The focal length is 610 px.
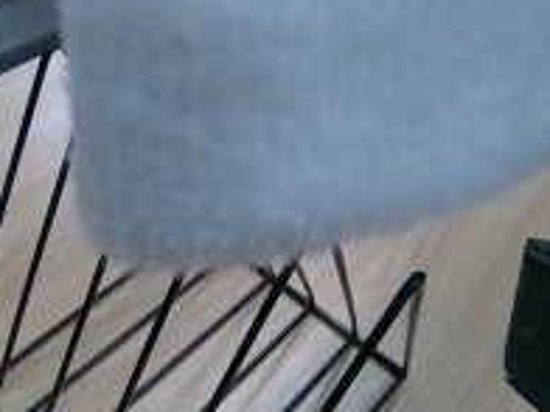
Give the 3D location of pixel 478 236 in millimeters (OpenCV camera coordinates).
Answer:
(133, 21, 435)

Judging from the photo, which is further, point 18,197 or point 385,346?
point 18,197

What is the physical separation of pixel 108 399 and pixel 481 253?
25.8 cm

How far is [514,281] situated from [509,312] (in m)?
0.03

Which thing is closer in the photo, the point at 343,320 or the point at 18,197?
the point at 343,320

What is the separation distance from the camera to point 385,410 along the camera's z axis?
0.33 m

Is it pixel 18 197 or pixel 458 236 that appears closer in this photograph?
pixel 18 197

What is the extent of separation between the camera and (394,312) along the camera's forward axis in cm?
16.6

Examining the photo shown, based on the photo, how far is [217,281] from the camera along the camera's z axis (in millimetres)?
372

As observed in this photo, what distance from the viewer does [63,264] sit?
0.36m

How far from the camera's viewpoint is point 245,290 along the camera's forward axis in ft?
1.22

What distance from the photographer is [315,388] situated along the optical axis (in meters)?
0.34

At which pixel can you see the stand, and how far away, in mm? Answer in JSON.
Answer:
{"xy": [195, 388], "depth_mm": 322}

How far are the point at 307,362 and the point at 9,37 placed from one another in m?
1.47

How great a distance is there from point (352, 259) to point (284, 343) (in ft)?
0.26

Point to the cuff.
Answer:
(321, 77)

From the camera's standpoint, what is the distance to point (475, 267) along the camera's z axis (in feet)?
1.36

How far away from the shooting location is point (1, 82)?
1.573 ft

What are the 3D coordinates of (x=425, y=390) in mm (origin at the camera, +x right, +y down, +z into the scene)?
(80, 101, 345)
